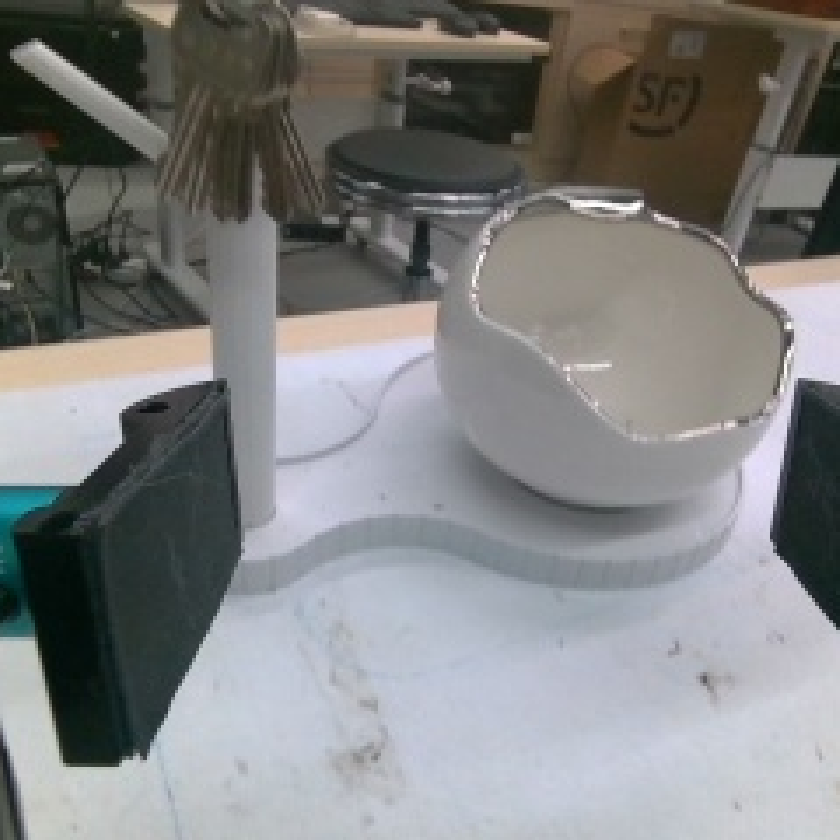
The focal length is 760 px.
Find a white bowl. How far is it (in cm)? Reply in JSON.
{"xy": [614, 341], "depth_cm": 35.1}
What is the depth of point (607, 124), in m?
2.56
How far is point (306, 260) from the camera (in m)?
2.05
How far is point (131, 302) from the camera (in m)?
1.74
